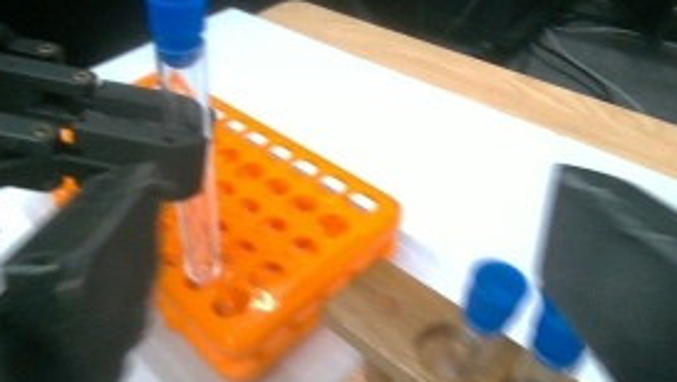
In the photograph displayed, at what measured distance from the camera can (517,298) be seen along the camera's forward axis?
155 millimetres

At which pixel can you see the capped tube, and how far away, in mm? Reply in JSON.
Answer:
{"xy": [202, 236], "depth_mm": 212}

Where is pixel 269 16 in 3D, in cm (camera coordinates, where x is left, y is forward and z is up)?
(8.6, 64.9, 21.5)

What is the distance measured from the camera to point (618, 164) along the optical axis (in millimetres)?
387

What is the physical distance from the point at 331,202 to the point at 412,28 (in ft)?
4.761

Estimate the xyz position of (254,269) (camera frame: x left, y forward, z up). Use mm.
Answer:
(42, 264, -38)

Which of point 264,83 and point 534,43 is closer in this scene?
point 264,83

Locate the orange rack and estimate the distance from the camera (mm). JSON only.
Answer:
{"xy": [293, 231], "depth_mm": 282}

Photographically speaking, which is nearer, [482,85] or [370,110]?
[370,110]

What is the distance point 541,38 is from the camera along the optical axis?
1861 mm

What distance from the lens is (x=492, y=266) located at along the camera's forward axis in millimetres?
162

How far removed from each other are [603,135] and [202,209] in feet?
1.195

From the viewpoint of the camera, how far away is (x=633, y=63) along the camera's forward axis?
1.718 meters

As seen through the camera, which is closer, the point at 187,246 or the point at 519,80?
the point at 187,246

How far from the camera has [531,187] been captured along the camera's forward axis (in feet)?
1.223

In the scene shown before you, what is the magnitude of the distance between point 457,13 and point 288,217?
1.420 m

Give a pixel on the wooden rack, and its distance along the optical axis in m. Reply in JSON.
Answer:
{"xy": [417, 368], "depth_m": 0.181}

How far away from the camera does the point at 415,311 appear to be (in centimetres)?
19.8

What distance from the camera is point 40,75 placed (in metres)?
0.175

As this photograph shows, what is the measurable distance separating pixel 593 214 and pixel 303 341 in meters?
0.230
